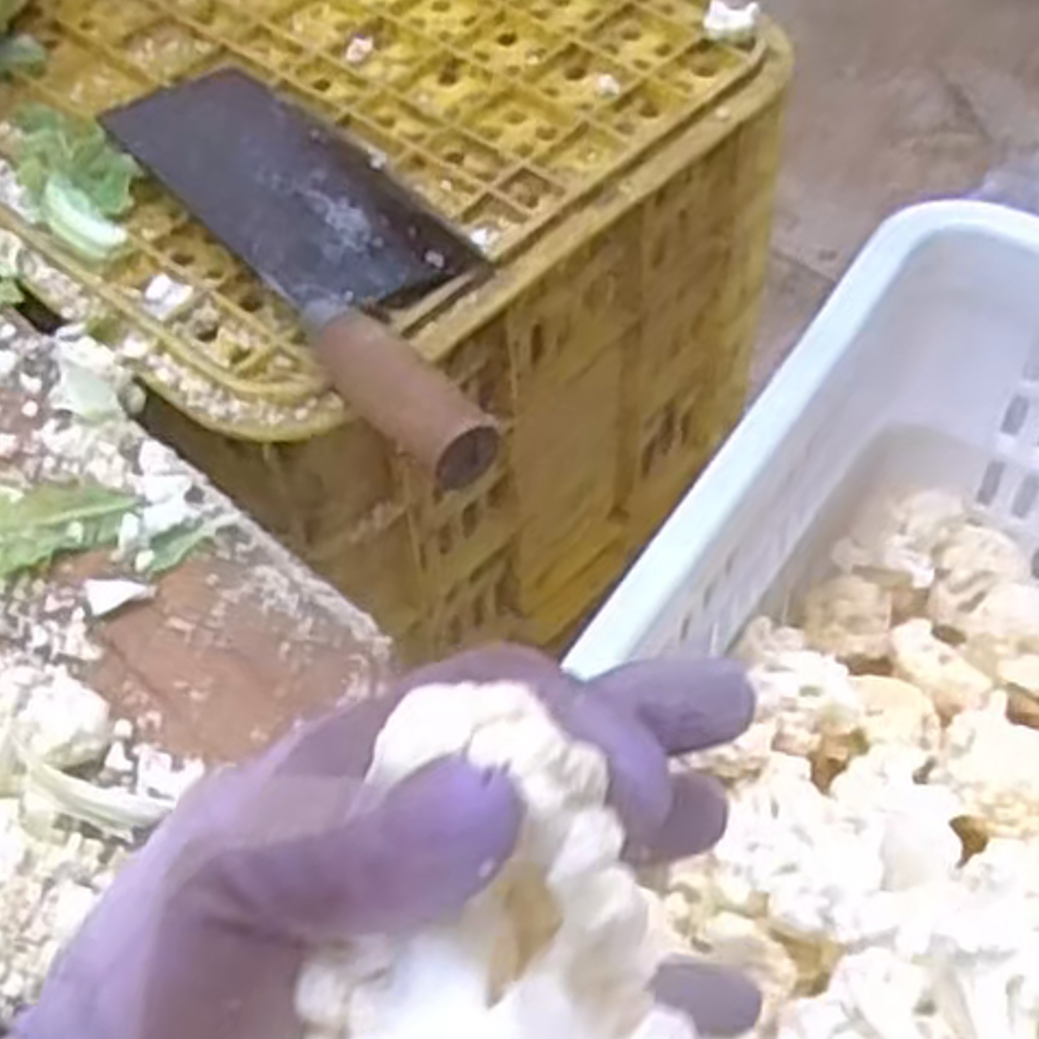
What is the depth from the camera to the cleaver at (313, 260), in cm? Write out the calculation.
Edge pixels: (153, 89), (489, 467)
True span across the view ≈ 20.4 cm
Apparent span = √((489 - 153)² + (467 - 89)²) = 506 px
Focal length ≈ 1470 px
Distance = focal length × true span / apparent span = 1470 × 20.4 / 506 = 59.3 cm
